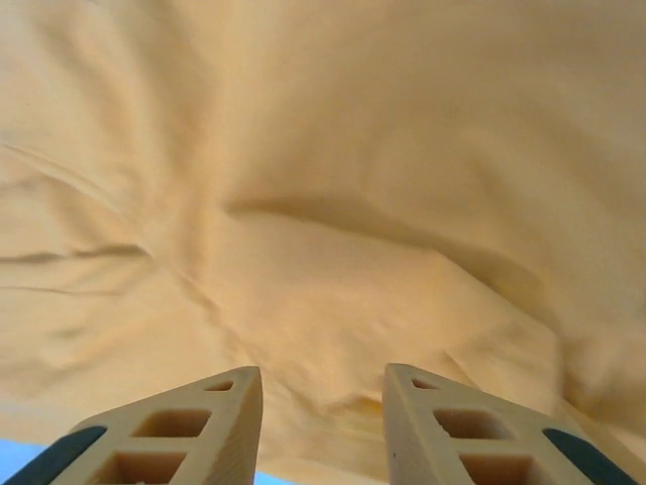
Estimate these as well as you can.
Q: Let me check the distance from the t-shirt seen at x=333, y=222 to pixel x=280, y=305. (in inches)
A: 1.8
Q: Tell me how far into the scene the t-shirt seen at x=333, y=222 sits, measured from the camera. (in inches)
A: 6.5
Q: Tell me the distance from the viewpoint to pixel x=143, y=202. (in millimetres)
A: 205
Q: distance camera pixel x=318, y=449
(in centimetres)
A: 18.6
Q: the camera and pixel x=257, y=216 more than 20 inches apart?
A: No.
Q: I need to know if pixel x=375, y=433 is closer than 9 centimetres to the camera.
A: No.
